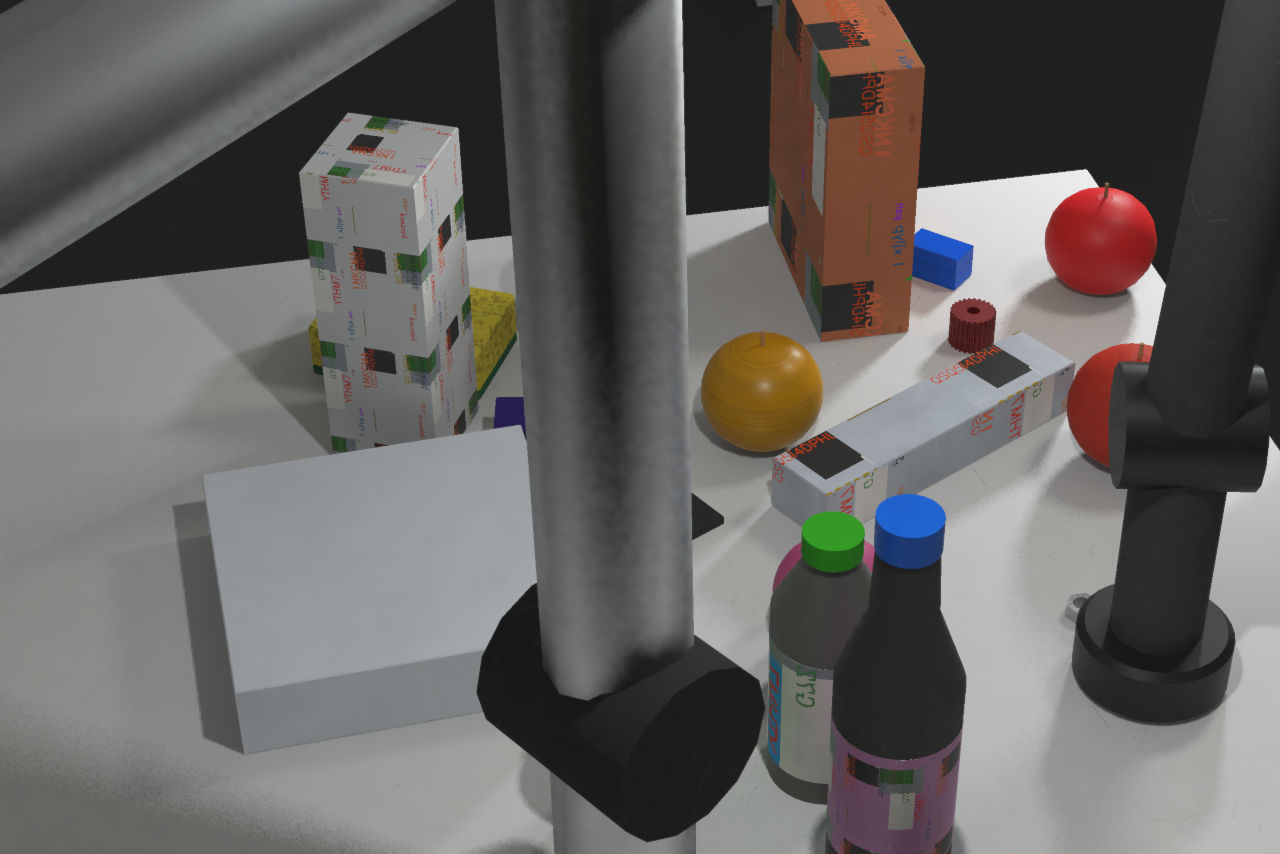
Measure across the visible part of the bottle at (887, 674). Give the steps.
True span ≈ 5.9 cm
Edge pixels: (833, 672), (965, 678)
Span in pixels = √((965 - 833)² + (678 - 672)²) = 132 px
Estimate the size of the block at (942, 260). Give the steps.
True span ≈ 4.0 cm
Edge pixels: (914, 251), (971, 270)
Span in pixels = √((971 - 914)² + (270 - 251)²) = 60 px
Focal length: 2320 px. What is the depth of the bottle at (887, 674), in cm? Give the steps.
Distance from the camera = focal length · true span / span in pixels = 2320 · 5.9 / 132 = 103.7 cm
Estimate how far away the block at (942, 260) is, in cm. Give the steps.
Distance from the camera = focal length · true span / span in pixels = 2320 · 4.0 / 60 = 154.7 cm
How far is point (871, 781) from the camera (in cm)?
104.9
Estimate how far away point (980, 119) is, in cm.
361.2
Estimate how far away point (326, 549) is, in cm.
127.3
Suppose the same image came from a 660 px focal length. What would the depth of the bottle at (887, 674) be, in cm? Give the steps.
Distance from the camera = focal length · true span / span in pixels = 660 · 5.9 / 132 = 29.5 cm
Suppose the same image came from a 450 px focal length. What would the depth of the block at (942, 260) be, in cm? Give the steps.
Distance from the camera = focal length · true span / span in pixels = 450 · 4.0 / 60 = 30.0 cm
